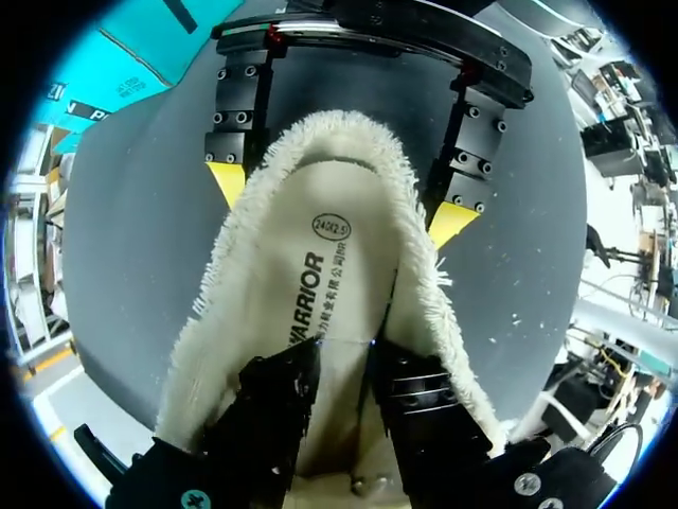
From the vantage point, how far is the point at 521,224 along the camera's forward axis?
129 millimetres

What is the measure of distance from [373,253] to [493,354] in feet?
0.439

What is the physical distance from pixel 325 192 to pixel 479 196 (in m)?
0.069

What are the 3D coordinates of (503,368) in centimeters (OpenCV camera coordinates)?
(13.7, 9.3, 14.1)

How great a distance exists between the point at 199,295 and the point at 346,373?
3.96 inches

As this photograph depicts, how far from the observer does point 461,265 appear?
0.128 meters

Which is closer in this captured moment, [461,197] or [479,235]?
[461,197]

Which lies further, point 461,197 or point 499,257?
point 499,257

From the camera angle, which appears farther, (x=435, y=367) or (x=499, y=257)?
(x=499, y=257)

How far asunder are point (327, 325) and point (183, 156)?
142 millimetres

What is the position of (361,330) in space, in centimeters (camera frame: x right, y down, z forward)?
(0.8, 3.4, 10.6)

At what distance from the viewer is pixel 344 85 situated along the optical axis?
11.1 cm

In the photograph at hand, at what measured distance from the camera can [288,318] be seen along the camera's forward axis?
10.5cm

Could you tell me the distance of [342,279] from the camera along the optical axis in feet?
0.349

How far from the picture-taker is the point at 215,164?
0.075 metres

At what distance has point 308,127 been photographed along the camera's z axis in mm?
72

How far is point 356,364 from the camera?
104mm
